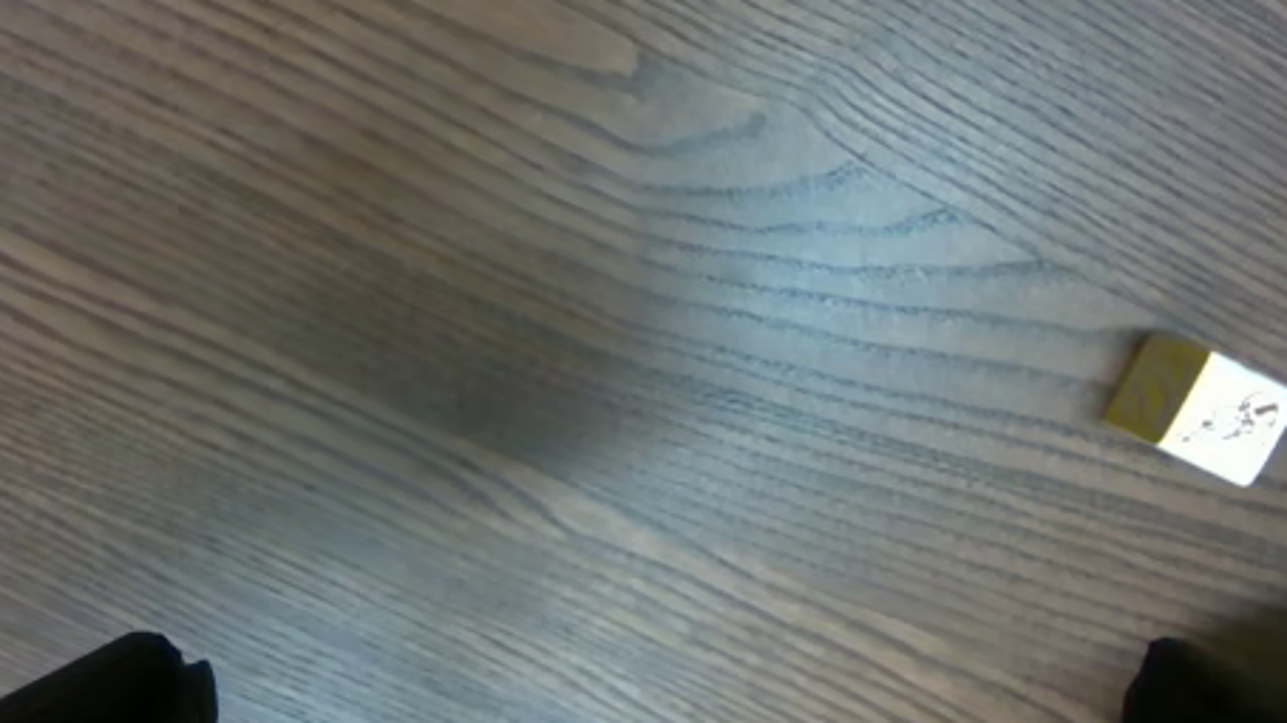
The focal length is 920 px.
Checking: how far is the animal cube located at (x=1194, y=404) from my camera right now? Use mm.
roughly 251 millimetres

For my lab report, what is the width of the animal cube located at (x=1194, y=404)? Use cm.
roughly 2.9 centimetres

